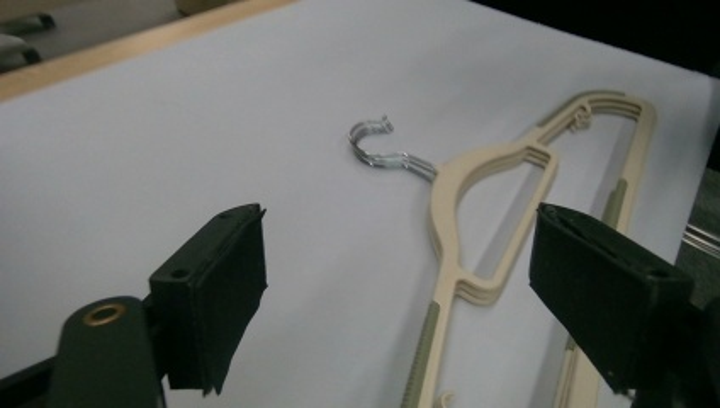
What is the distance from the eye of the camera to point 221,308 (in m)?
0.07

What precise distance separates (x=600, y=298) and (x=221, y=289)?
0.249 feet

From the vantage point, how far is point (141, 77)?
364mm

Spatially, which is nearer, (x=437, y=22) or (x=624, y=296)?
(x=624, y=296)

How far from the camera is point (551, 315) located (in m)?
0.22

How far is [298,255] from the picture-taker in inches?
9.32

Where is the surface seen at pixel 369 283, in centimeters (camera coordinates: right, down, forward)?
(0.5, 4.8, 22.7)

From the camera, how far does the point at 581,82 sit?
0.40 meters

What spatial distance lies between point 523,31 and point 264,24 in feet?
1.10

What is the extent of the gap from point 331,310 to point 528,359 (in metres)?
0.11

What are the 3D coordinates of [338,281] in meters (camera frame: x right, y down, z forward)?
(-0.013, 0.047, 0.226)

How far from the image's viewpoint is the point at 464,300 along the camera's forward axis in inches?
8.70

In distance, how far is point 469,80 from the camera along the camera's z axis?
15.38 inches

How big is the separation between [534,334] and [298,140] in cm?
22.4

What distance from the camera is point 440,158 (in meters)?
0.31

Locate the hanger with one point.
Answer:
(510, 211)

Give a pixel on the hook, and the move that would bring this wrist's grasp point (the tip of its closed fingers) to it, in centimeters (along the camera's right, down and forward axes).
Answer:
(386, 160), offset (1.1, -4.3, 18.5)

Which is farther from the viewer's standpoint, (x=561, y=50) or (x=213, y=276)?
(x=561, y=50)

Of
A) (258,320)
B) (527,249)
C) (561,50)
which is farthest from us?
(561,50)
